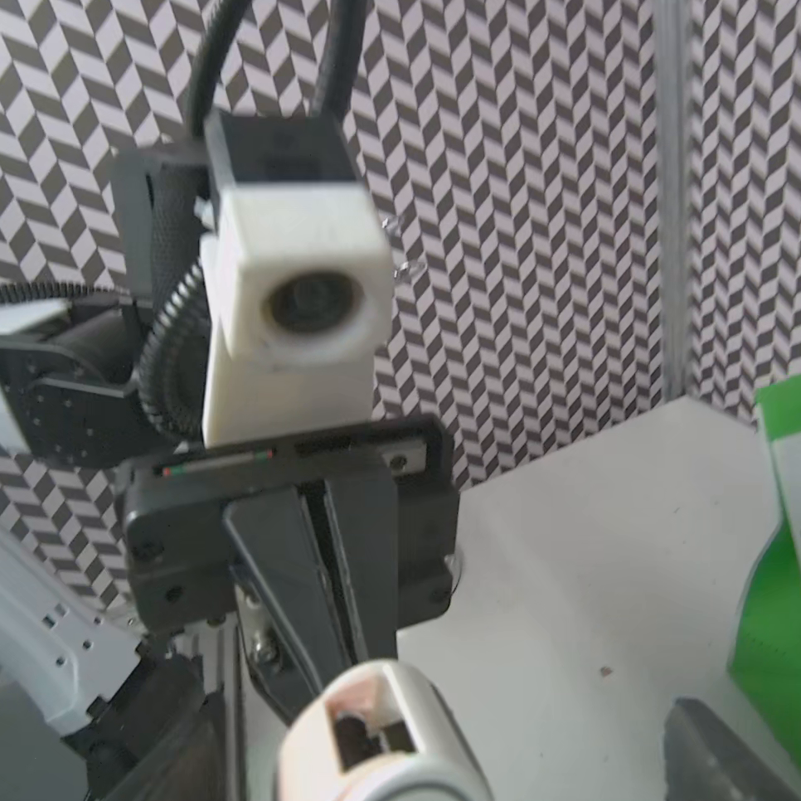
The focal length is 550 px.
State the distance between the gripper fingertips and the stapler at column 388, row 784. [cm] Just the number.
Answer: 2.2
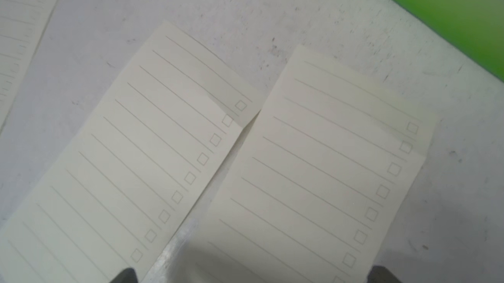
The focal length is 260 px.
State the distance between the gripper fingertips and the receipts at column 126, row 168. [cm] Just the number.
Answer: 7.2
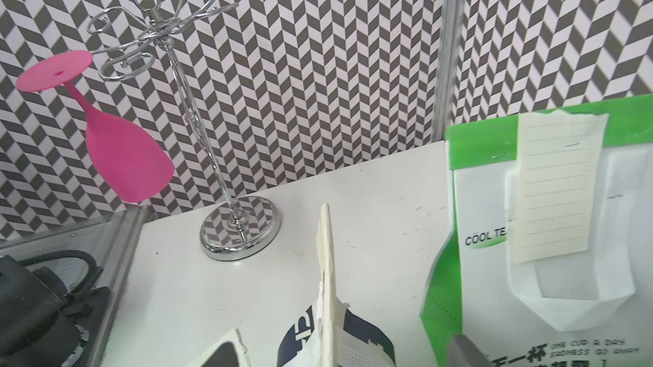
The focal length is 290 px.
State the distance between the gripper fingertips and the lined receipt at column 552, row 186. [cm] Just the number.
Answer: 21.8
